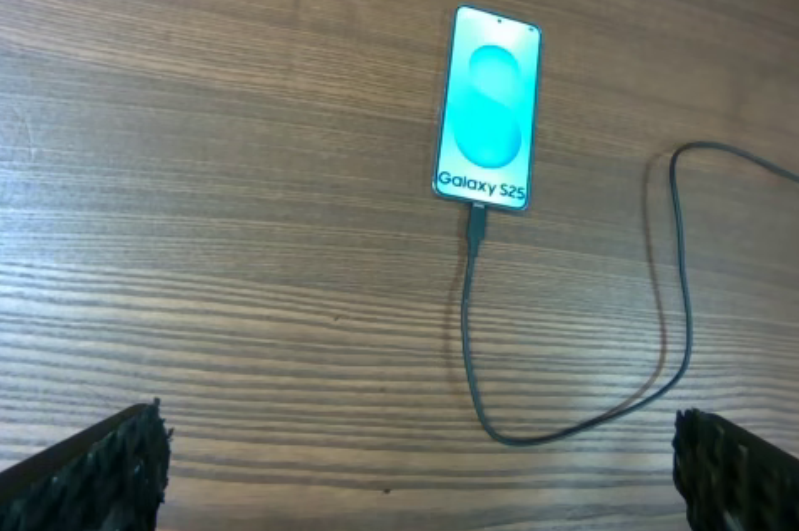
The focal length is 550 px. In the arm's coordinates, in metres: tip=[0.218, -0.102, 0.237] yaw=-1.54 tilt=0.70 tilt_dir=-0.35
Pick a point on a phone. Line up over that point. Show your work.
Phone: pixel (495, 47)
Going straight down, the gripper lands at: (308, 371)
Offset right in the picture ≈ 0.122 m
Offset up in the picture ≈ 0.231 m
Picture right, in the arm's axes = (cos(yaw), sin(yaw)) = (cos(-1.54), sin(-1.54)) = (0.031, -1.000)
Picture up, in the arm's axes = (-sin(yaw), cos(yaw)) = (1.000, 0.031)
Move = offset right × picture right + offset up × picture up = 0.122 × (0.031, -1.000) + 0.231 × (1.000, 0.031) = (0.235, -0.115) m
New position = tip + move = (0.218, -0.102) + (0.235, -0.115) = (0.453, -0.217) m
Distance to move = √(0.235² + (-0.115)²) = 0.262 m
Lined up to begin with (within 0.02 m)? 0.262 ≥ 0.02, so no
